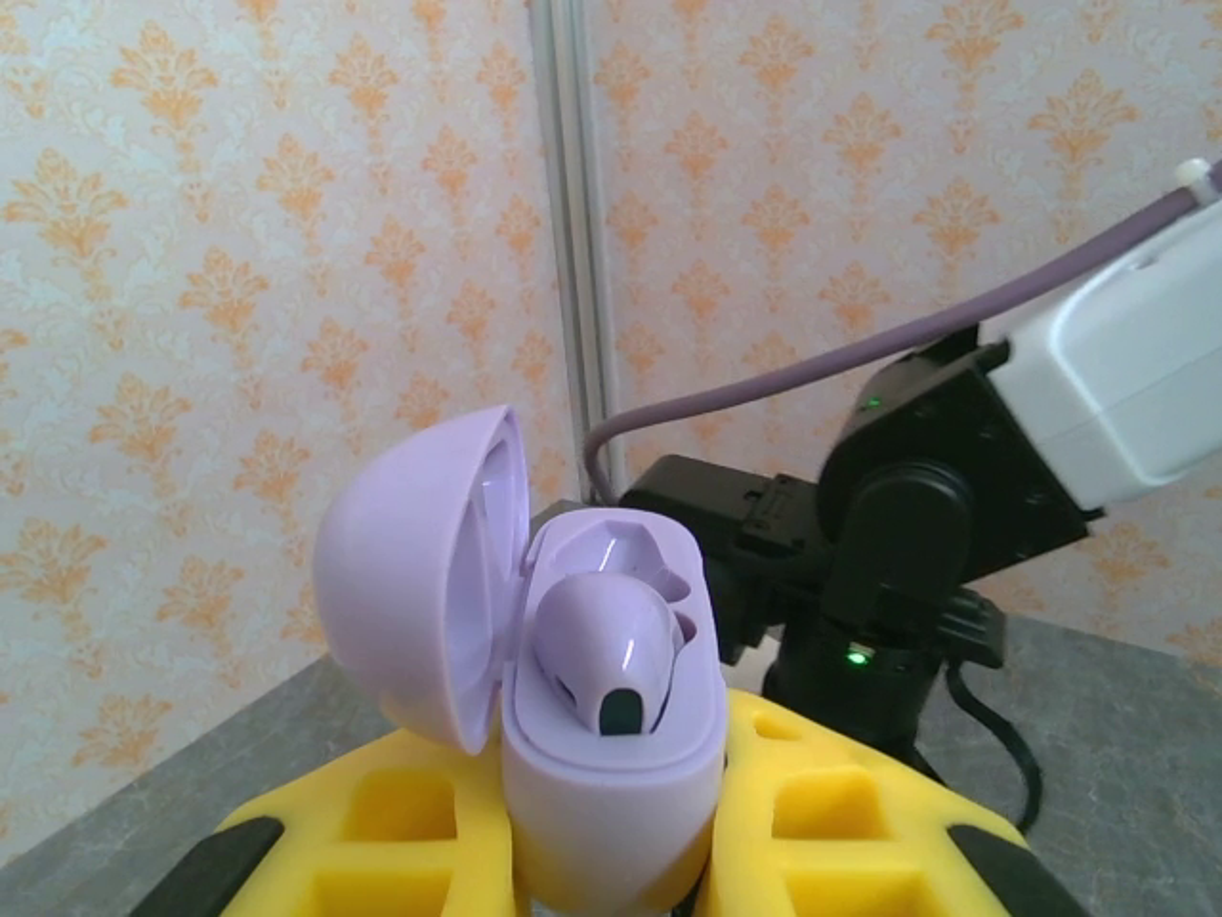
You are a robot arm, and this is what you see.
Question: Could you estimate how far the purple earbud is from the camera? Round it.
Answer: 6 cm

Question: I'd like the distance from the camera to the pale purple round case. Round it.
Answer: 6 cm

